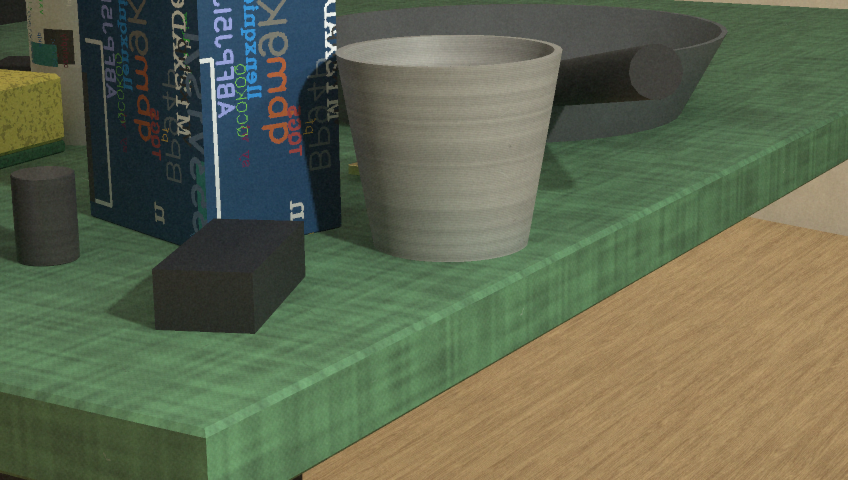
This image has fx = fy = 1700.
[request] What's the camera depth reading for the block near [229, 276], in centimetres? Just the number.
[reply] 55.5
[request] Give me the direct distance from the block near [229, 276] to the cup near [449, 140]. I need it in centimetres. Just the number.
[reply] 11.0
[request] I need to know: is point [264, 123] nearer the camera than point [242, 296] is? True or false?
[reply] False.
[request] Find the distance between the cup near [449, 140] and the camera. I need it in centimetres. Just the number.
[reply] 62.1
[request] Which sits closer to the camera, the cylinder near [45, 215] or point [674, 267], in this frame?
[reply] cylinder near [45, 215]
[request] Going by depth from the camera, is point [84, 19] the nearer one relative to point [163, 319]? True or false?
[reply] False.
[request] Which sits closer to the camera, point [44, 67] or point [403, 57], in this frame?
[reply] point [403, 57]
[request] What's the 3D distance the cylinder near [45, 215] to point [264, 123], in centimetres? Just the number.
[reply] 9.1
